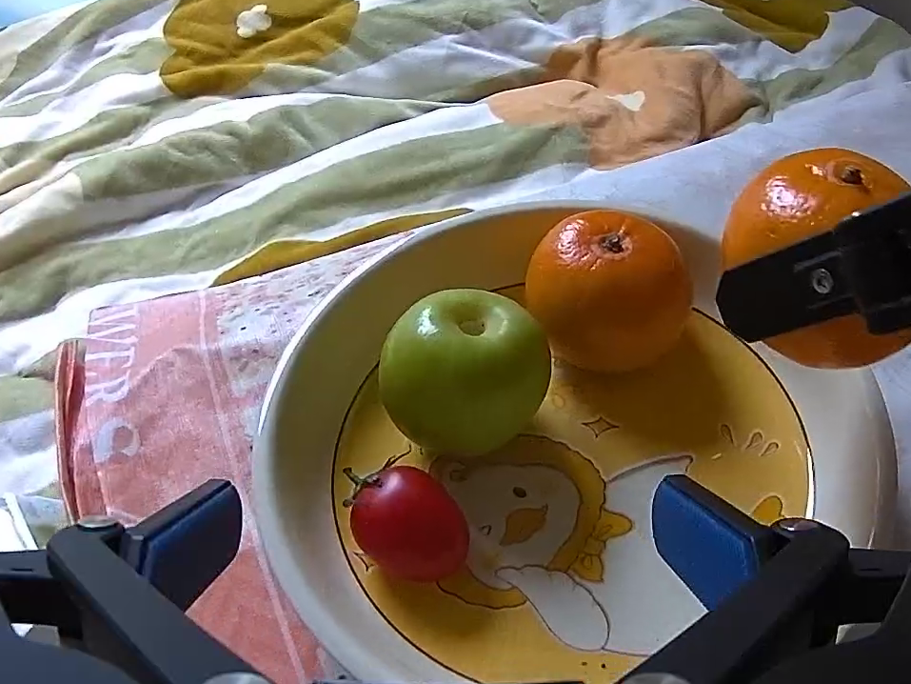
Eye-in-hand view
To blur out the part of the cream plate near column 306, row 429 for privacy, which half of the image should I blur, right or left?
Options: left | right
left
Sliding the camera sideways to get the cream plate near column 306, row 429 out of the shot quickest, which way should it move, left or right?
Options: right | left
right
